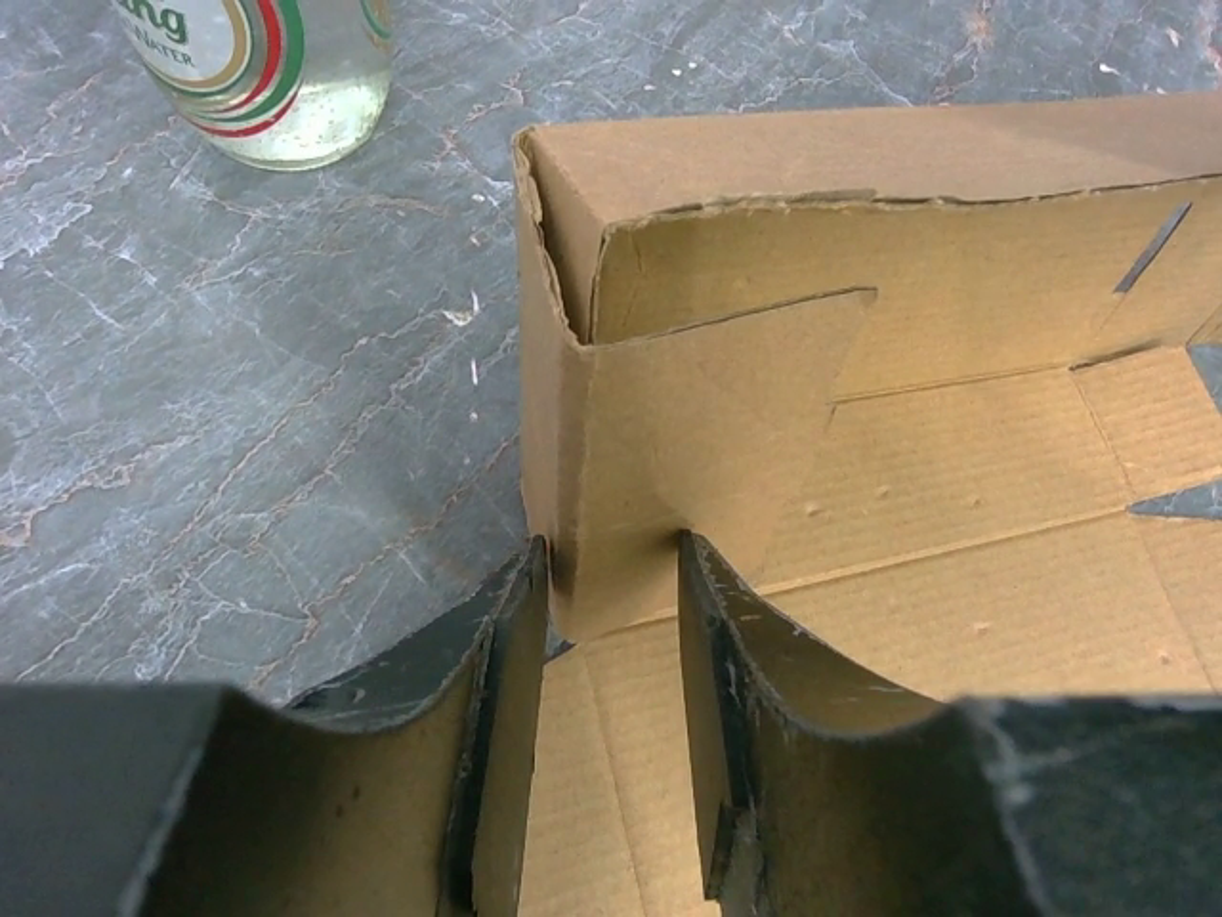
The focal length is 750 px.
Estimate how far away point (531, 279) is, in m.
0.115
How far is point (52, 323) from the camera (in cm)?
18.9
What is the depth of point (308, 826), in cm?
4.7
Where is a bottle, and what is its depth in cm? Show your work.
Position in the image: (281, 81)
Edges: (159, 85), (388, 85)
Size in the image = 388 - 159 = 229 px
True size ~ 5.7 cm
Depth = focal length * true size / size in the image = 750 * 5.7 / 229 = 18.7 cm
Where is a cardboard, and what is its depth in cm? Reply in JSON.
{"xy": [808, 383], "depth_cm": 12.6}
